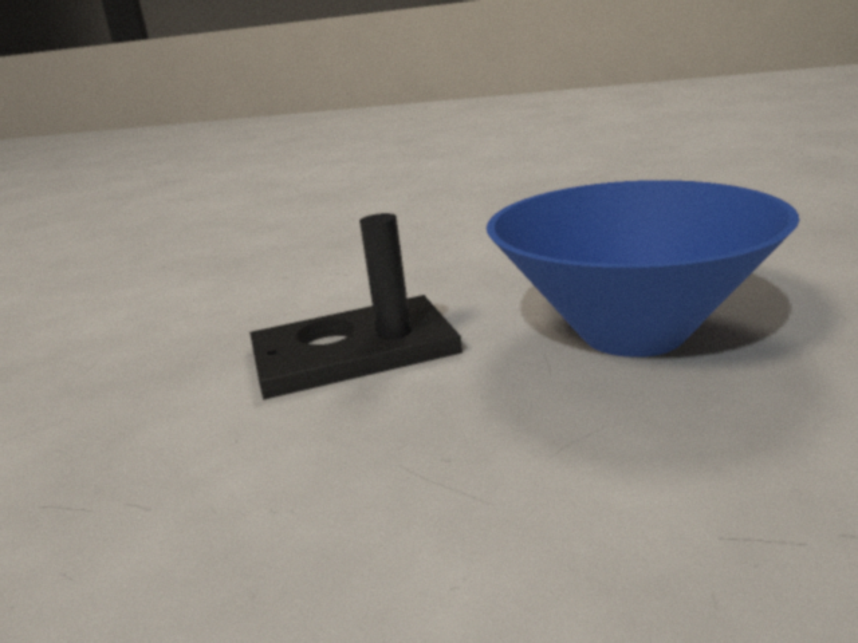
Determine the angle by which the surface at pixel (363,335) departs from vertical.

90°.

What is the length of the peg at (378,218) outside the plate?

4.9 centimetres.

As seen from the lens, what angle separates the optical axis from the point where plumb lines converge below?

66°.

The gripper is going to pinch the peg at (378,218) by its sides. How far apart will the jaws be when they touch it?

1.5 centimetres.

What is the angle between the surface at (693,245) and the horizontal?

54°.

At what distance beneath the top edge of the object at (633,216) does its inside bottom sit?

4.5 centimetres.

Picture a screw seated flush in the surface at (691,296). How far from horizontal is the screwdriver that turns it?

36°.

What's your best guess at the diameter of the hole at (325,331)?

2.6 centimetres.

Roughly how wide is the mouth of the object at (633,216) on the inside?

10.5 centimetres.

